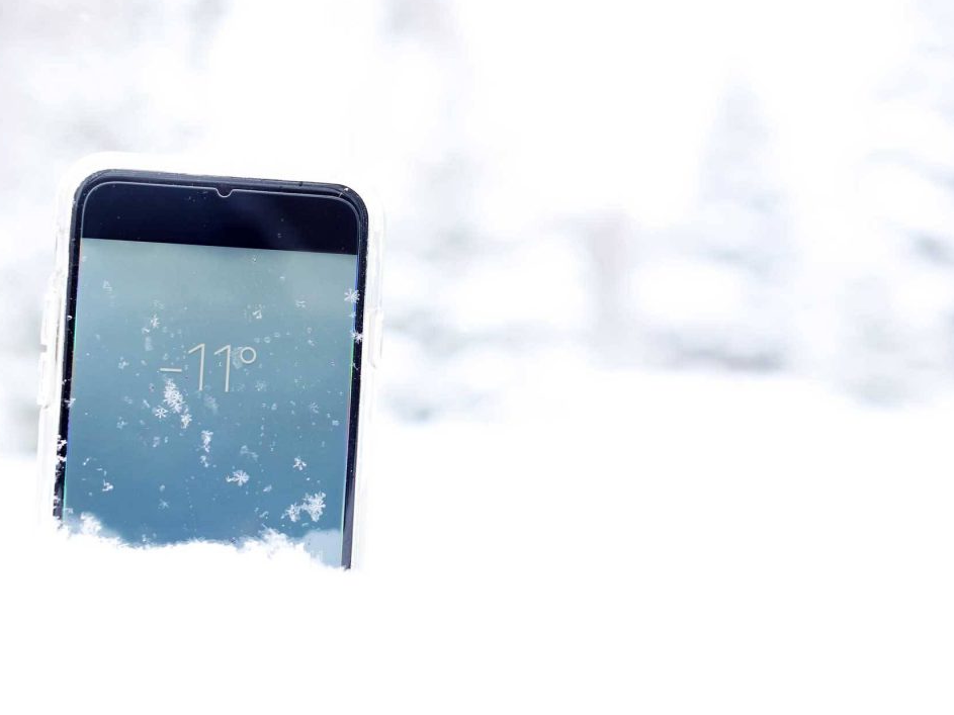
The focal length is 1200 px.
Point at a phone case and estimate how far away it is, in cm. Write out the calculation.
Pixel: (60, 328)
Edges: (45, 295), (379, 346)
Size in the image = √((379 - 45)² + (346 - 295)²) = 338 px
Real size ≈ 8.4 cm
Depth = focal length × real size / size in the image = 1200 × 8.4 / 338 = 29.8 cm
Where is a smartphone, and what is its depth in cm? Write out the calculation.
Pixel: (207, 360)
Edges: (207, 178), (207, 538)
Size in the image = 538 - 178 = 360 px
Real size ≈ 9.0 cm
Depth = focal length × real size / size in the image = 1200 × 9.0 / 360 = 30.0 cm
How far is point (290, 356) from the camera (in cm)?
30.2
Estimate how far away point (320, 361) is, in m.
0.302
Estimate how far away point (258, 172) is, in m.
0.303
